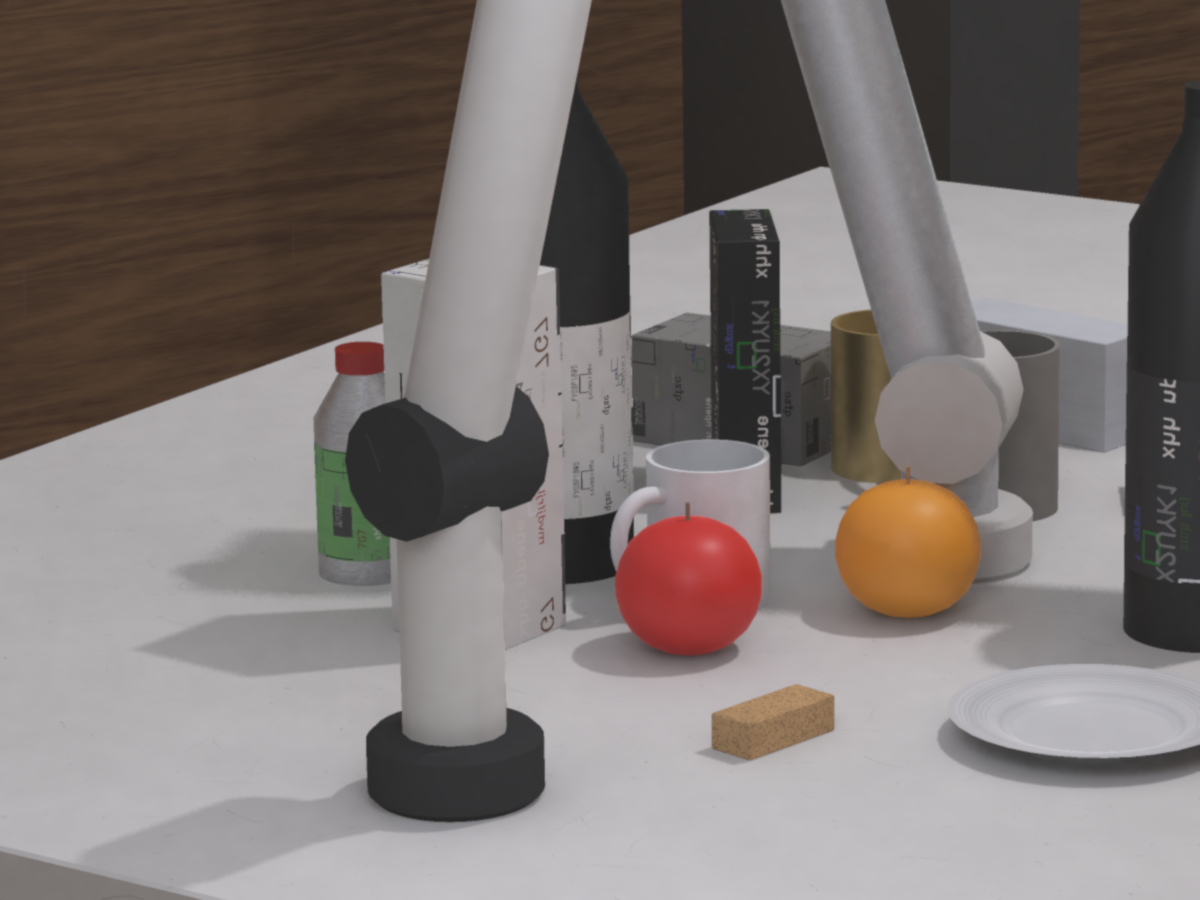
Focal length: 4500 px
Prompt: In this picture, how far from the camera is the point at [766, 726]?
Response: Maybe 234 cm.

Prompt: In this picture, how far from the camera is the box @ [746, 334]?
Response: Maybe 274 cm.

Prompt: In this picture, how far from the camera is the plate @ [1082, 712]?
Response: Maybe 239 cm.

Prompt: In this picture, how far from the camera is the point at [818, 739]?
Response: Maybe 237 cm.

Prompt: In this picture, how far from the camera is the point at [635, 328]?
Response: Maybe 323 cm.

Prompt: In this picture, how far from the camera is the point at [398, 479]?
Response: Maybe 222 cm.

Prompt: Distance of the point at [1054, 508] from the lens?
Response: About 276 cm.

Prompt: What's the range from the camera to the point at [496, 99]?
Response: The camera is 214 cm from the point at [496, 99].

